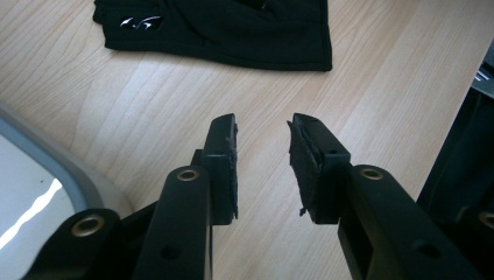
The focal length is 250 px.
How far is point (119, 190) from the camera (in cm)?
17.1
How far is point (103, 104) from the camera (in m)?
0.18
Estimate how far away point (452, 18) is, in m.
0.25
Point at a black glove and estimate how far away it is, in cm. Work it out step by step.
Location: (266, 34)
Endpoints: (105, 35), (329, 35)
Apparent size = 329 - 105 = 224 px
Physical size ≈ 17.6 cm
Distance = focal length * physical size / apparent size = 250 * 17.6 / 224 = 19.6 cm
